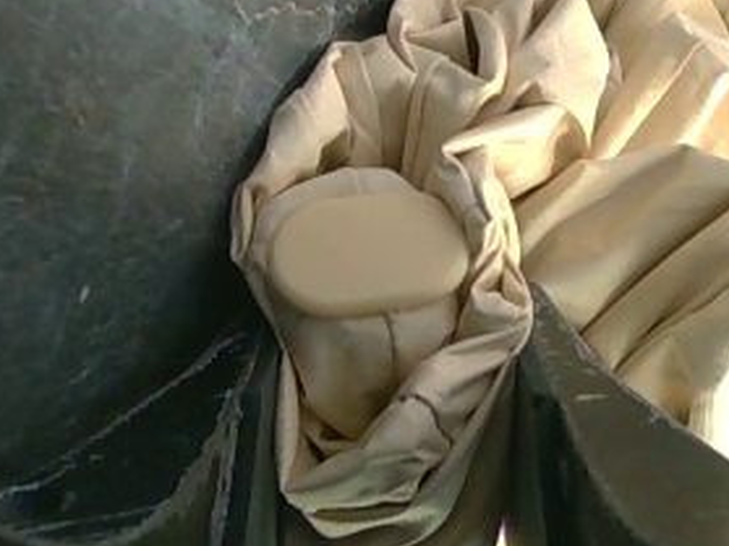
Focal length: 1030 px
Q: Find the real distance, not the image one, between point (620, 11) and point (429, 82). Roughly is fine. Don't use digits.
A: Seventy millimetres
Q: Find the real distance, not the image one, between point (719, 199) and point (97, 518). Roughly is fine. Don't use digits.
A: One hundred millimetres
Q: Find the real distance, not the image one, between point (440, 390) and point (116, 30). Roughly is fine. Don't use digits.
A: Fifty-five millimetres
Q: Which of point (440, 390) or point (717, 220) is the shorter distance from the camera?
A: Point (440, 390)
